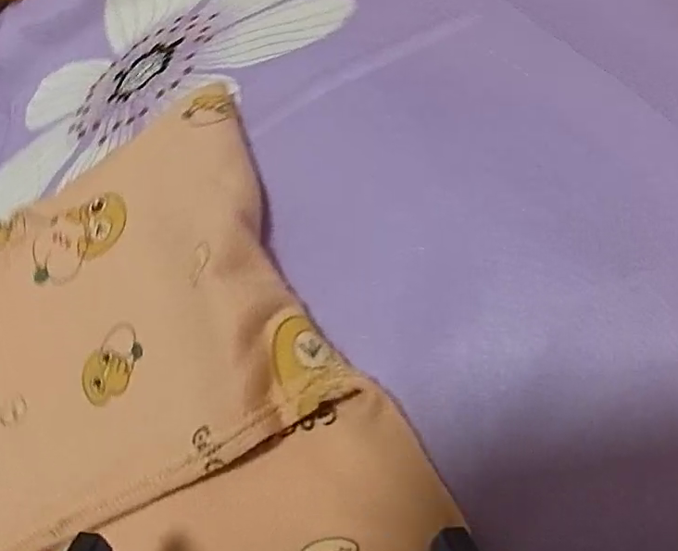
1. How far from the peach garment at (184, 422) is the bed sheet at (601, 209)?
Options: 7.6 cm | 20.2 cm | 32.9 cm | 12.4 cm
12.4 cm
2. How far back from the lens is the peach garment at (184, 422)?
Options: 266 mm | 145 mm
145 mm
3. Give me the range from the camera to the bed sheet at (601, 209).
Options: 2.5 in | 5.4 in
5.4 in
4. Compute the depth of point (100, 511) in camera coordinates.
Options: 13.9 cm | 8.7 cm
13.9 cm
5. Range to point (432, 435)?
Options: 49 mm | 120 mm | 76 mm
120 mm
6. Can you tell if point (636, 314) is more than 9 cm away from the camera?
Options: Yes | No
Yes
